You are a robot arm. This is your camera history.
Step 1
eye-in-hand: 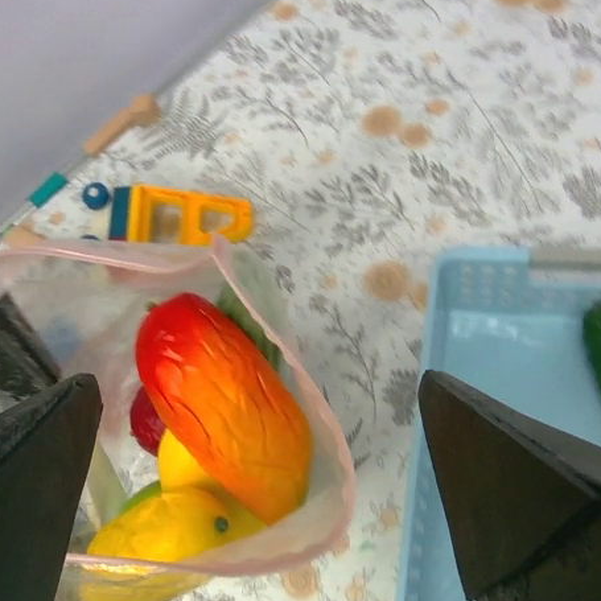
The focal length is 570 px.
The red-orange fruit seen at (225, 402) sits 3.8in from the gripper's fingertips.
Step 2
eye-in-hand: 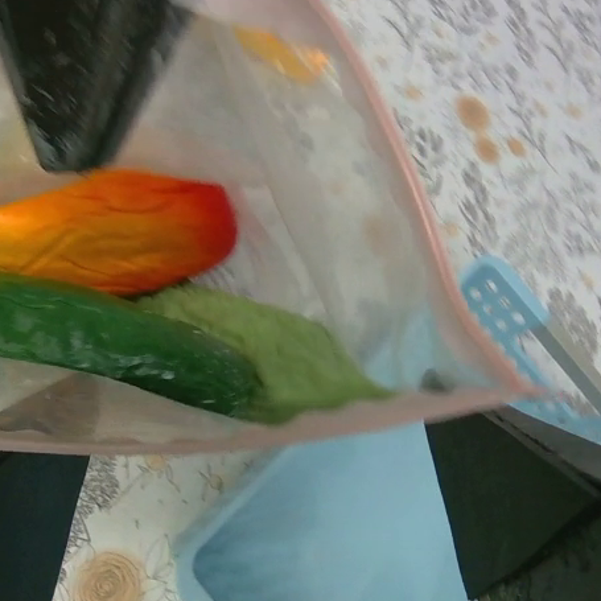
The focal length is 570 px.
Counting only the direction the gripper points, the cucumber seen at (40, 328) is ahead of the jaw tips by 0.6in.
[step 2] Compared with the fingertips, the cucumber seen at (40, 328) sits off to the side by 2.3in left.
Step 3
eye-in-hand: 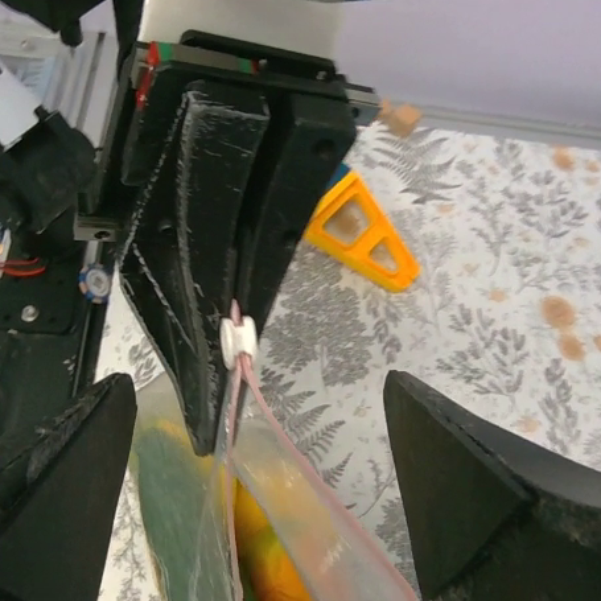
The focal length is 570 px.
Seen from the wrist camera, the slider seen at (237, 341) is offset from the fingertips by 0.3in left.
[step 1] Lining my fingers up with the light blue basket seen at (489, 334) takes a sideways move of 7.2in right.
